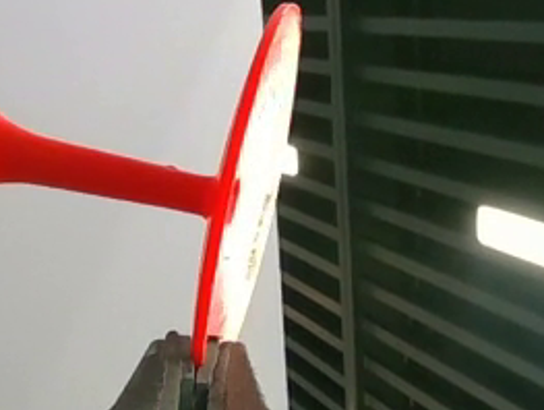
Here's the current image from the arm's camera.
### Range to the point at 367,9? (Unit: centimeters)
The point at 367,9 sits about 270.4 centimeters away.

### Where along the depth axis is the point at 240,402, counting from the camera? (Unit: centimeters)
Estimated at 10.4 centimeters.

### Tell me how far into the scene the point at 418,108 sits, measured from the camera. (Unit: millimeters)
It's roughly 2541 millimeters from the lens.

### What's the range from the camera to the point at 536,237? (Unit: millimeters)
That's 2099 millimeters.

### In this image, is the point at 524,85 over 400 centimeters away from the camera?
no

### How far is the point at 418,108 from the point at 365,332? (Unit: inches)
About 35.4 inches, straight-line.

